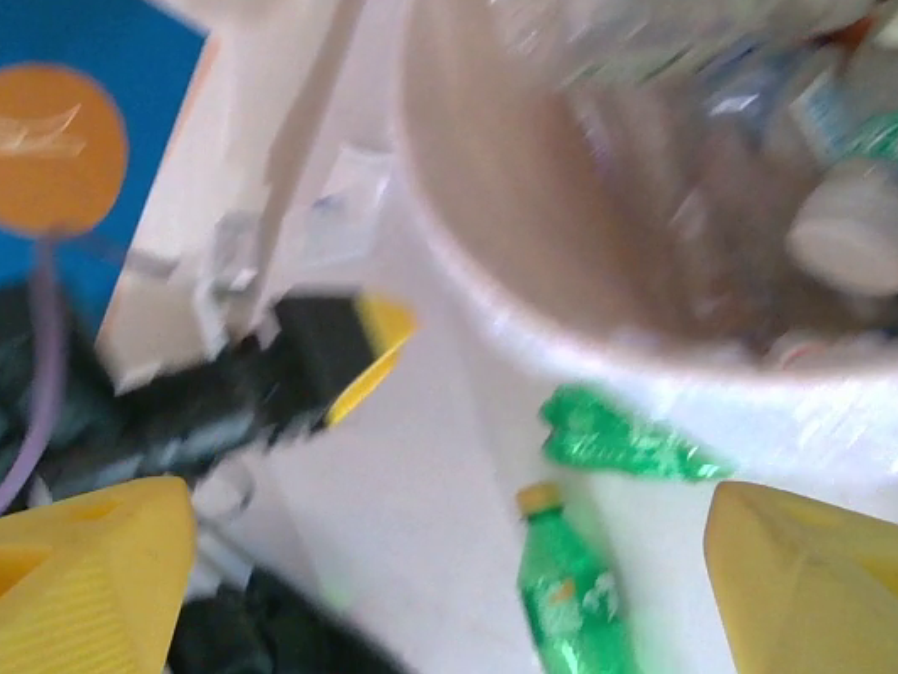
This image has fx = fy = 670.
[request] Alignment to the bin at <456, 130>, two components please: lateral and vertical.
[reply] Approximately 0.3 centimeters right and 0.5 centimeters up.
[request] Alignment to the green bottle at <566, 587>, two components please: lateral and vertical.
[reply] Approximately 7.3 centimeters right and 27.9 centimeters down.
[request] How far to go forward till I'm level with the bin?
[reply] 19.4 centimeters.
[request] How much farther forward along the gripper's pointing direction is the green bottle at <566, 587> than the fingertips?
[reply] The green bottle at <566, 587>: 20.6 centimeters.
